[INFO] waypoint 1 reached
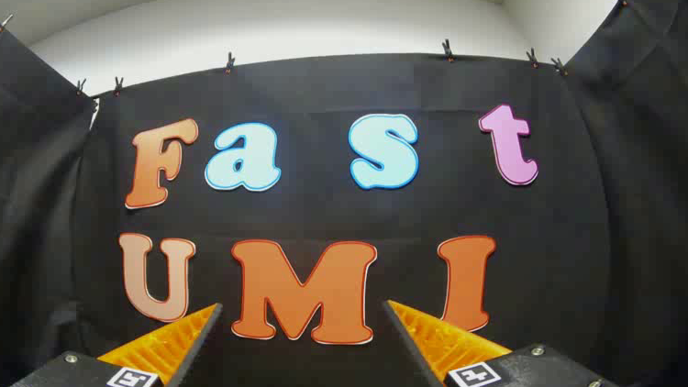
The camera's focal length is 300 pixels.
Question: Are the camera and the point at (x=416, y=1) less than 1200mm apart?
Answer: no

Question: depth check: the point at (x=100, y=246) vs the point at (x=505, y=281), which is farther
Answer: point at (x=100, y=246)

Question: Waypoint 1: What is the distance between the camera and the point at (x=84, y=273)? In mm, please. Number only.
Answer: 747

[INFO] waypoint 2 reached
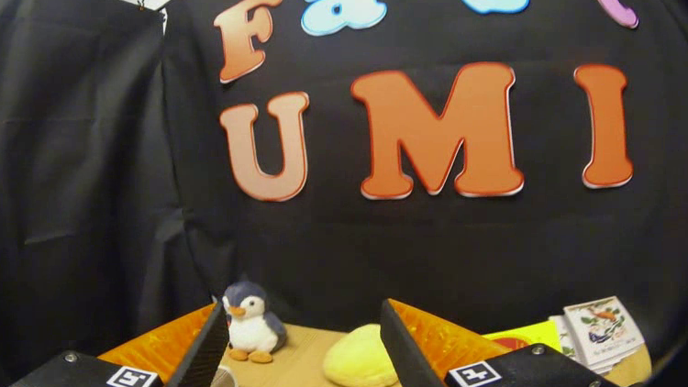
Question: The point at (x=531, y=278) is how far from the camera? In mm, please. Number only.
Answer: 560

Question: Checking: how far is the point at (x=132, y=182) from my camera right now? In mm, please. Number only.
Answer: 854

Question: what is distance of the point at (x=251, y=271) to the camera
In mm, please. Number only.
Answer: 942

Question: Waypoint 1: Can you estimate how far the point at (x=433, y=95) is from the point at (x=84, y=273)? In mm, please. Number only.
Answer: 1335

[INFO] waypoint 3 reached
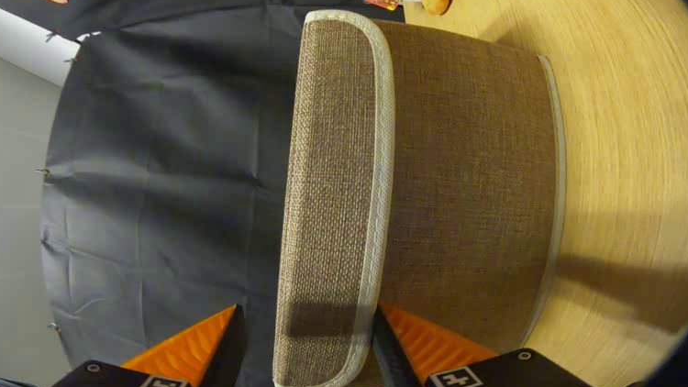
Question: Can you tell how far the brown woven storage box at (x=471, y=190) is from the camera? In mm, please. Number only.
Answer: 154

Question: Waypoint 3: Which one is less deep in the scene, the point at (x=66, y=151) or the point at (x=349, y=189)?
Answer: point at (x=349, y=189)

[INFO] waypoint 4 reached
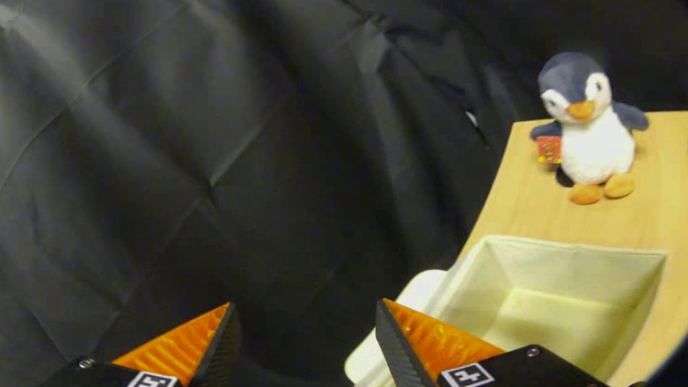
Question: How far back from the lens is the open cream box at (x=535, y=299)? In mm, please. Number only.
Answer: 279

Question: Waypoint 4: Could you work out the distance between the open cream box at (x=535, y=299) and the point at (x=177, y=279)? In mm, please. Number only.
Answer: 609

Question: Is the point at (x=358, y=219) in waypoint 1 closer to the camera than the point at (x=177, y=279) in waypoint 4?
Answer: no

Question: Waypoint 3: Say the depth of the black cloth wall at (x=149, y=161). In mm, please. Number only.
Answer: 794

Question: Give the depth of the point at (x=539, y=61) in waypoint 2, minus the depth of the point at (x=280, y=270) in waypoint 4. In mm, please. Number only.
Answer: -180

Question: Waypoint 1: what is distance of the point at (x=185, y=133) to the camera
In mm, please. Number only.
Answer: 818

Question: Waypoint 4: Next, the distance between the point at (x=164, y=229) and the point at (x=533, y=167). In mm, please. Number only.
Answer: 700

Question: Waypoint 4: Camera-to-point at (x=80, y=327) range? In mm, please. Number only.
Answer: 388

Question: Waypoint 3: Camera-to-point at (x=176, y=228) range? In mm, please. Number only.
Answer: 784

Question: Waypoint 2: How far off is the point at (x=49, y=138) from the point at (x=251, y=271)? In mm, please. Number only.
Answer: 836

